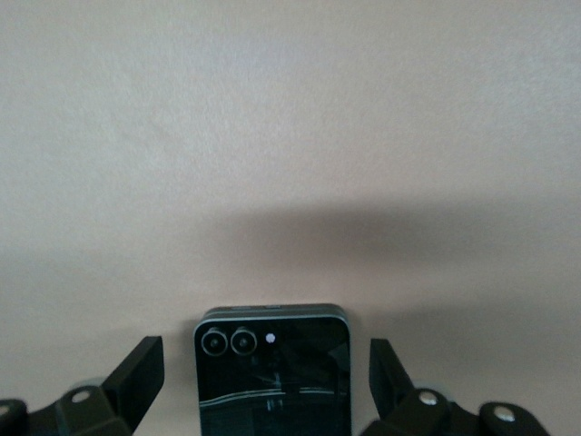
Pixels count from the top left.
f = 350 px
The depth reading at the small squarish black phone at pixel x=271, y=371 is sixteen centimetres.
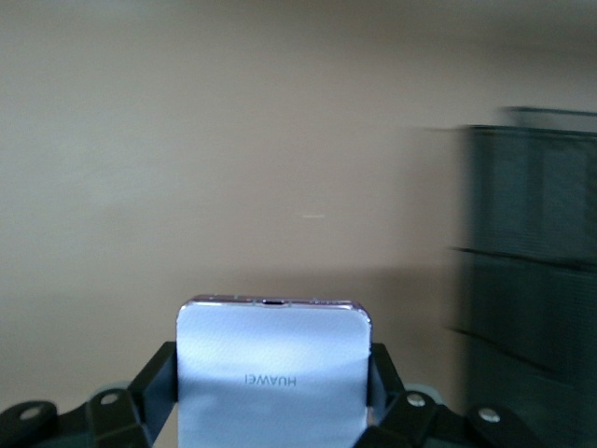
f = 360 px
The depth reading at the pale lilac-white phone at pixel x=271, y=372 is thirteen centimetres.
